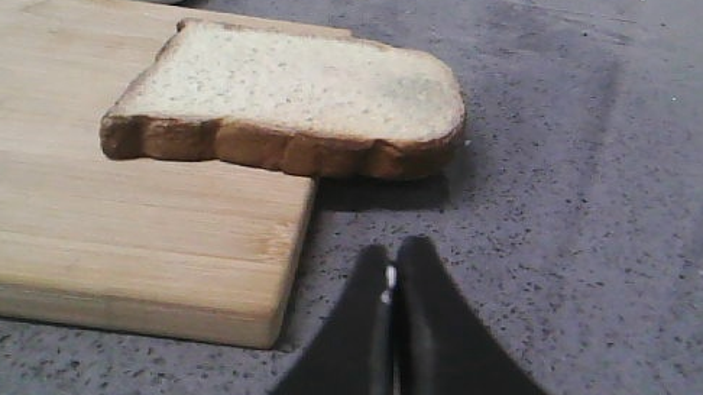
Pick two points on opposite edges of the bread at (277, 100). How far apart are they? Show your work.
True span ≈ 13.6 cm
Edge pixels: (129, 86), (464, 118)
Span in pixels = √((464 − 129)² + (118 − 86)²) = 337 px
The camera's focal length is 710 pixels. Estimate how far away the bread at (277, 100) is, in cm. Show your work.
Depth = focal length × true span ÷ span in pixels = 710 × 13.6 ÷ 337 = 28.7 cm
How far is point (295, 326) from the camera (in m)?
0.22
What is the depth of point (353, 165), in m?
0.27
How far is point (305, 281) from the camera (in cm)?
24.2
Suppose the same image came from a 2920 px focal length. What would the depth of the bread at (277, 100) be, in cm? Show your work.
Depth = focal length × true span ÷ span in pixels = 2920 × 13.6 ÷ 337 = 117.8 cm
